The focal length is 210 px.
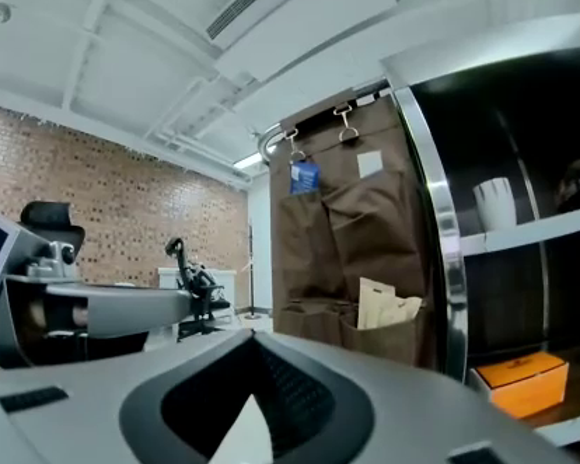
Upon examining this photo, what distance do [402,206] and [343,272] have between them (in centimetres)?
12.6

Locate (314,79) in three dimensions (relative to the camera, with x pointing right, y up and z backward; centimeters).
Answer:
(34.3, 178.3, -217.4)

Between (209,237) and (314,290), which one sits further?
(209,237)

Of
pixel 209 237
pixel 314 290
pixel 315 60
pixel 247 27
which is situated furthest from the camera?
pixel 209 237

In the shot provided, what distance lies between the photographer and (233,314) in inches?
120.96

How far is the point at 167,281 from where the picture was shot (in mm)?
2454

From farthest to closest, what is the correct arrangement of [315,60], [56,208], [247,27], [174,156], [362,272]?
[174,156] > [315,60] > [247,27] > [56,208] > [362,272]

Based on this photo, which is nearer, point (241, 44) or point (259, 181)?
point (241, 44)

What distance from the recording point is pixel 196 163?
3.175 meters

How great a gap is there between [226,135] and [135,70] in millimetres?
1561

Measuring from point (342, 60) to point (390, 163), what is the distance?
8.093 feet

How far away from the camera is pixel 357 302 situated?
0.316 metres

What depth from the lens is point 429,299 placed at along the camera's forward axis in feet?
0.834

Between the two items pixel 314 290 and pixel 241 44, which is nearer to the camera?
pixel 314 290

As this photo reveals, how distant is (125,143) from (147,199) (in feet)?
2.866

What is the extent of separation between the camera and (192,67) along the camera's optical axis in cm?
177.7

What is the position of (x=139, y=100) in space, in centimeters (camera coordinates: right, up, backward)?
(-183.9, 167.0, -195.6)

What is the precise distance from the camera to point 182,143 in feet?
9.100

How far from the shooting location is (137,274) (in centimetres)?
229.8

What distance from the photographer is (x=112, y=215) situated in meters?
2.094

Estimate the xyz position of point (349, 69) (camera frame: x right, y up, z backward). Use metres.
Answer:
(0.753, 1.855, -2.079)

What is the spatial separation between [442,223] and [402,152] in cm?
12.5

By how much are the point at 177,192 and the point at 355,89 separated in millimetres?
3241
